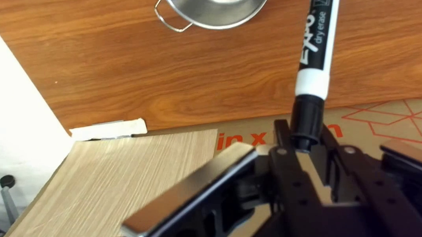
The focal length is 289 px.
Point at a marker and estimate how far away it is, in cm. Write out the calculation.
Location: (318, 30)
Edge pixels: (301, 54), (331, 59)
Span in pixels = √((331 - 301)² + (59 - 54)²) = 30 px
Real span ≈ 1.7 cm
Distance = focal length × real span / span in pixels = 289 × 1.7 / 30 = 16.4 cm
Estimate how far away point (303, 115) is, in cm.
15.0
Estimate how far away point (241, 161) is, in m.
0.120
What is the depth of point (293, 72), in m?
0.353
